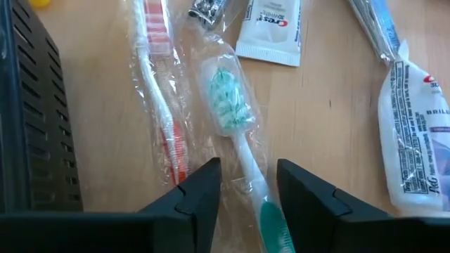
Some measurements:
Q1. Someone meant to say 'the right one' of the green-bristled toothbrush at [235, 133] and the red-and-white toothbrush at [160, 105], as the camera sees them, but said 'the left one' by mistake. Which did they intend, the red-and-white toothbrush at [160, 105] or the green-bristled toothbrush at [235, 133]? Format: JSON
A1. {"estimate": "the green-bristled toothbrush"}

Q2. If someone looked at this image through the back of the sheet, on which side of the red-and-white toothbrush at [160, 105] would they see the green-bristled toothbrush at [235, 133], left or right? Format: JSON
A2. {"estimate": "left"}

